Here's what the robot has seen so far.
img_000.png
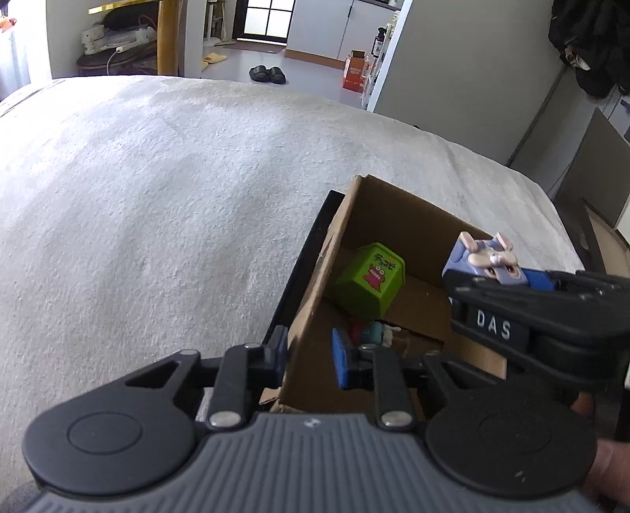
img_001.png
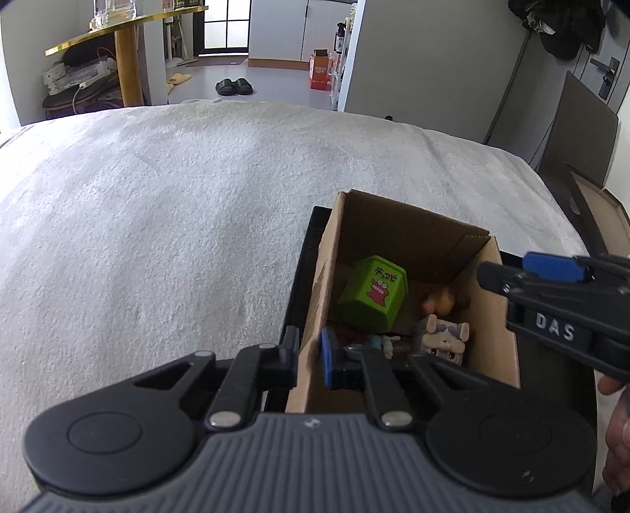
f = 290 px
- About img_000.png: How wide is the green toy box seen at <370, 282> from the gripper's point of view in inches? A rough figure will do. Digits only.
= 2
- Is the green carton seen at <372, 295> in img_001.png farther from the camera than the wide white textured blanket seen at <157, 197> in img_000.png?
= No
